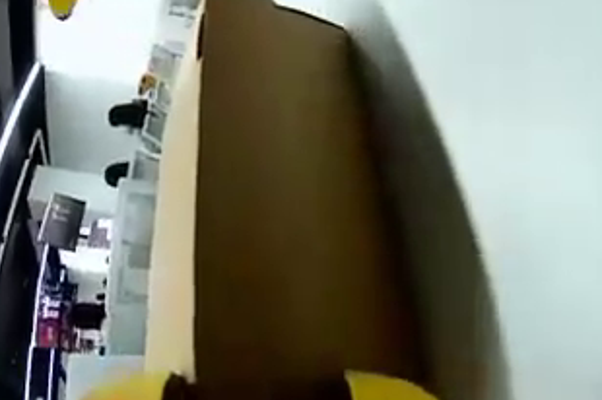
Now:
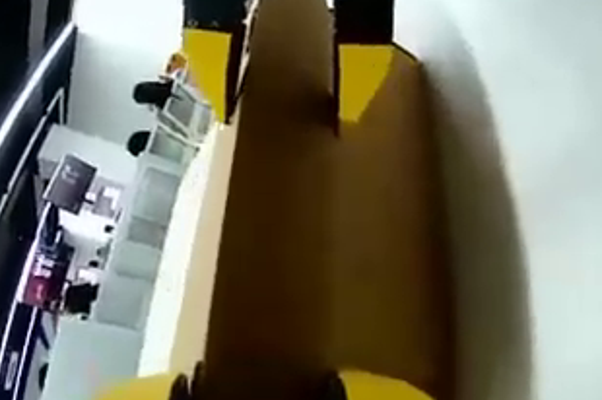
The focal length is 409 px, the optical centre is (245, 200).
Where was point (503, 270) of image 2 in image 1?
[457, 254]
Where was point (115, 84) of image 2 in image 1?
[90, 116]
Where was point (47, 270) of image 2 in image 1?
[54, 311]
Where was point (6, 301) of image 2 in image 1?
[22, 349]
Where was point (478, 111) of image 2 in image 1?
[403, 73]
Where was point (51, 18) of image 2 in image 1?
[16, 61]
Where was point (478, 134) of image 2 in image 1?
[412, 106]
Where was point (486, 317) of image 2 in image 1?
[445, 308]
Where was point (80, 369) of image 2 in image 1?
out of view
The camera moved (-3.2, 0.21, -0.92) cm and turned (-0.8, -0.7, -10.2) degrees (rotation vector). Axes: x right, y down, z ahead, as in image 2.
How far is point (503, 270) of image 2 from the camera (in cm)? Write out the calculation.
Match in image 1: (457, 254)
Lens distortion: too large to triangulate
Estimated depth ≈ 14.1 cm
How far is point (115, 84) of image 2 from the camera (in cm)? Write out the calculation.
Match in image 1: (90, 116)
Lens distortion: too large to triangulate
Estimated depth ≈ 622.2 cm
